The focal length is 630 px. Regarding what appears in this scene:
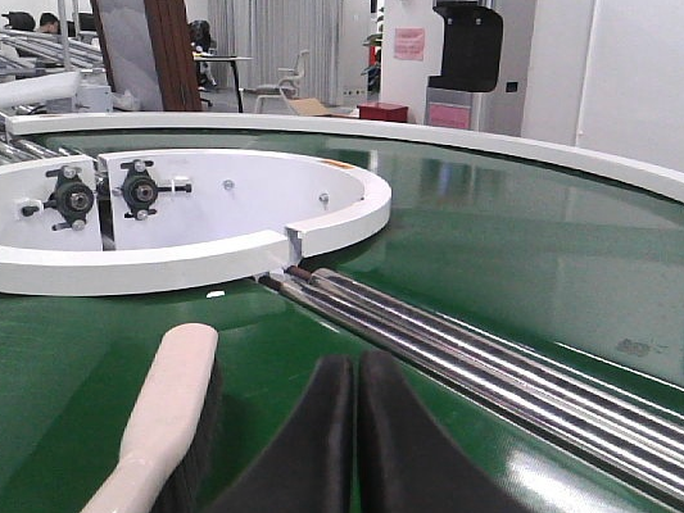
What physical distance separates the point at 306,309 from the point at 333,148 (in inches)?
36.41

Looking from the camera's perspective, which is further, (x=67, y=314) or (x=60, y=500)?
(x=67, y=314)

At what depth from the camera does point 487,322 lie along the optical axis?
598 millimetres

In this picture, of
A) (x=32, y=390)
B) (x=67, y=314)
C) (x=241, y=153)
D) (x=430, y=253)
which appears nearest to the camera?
(x=32, y=390)

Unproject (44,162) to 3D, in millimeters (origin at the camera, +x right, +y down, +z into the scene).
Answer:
(-471, -150, 1016)

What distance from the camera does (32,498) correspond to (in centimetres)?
36.4

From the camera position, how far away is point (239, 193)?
3.796ft

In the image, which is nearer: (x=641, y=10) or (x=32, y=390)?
(x=32, y=390)

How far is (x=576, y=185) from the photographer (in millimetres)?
1144

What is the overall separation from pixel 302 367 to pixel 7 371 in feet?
0.731

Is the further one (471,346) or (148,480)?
(471,346)

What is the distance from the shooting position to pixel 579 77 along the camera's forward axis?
11.178 ft

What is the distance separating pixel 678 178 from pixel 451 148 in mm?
544

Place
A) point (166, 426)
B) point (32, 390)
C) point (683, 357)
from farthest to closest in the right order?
point (683, 357) → point (32, 390) → point (166, 426)

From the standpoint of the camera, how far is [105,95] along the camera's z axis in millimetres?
2023

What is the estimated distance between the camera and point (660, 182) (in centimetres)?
109.3

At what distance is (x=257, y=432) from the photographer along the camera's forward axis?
1.403 ft

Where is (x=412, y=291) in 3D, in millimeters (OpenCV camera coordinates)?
(74, 37, 667)

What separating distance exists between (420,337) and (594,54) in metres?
3.249

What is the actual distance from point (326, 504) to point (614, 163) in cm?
124.8

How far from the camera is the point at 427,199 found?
103.0cm

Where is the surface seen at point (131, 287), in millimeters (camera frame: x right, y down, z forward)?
(-202, 30, 617)

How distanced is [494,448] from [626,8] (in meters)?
3.341
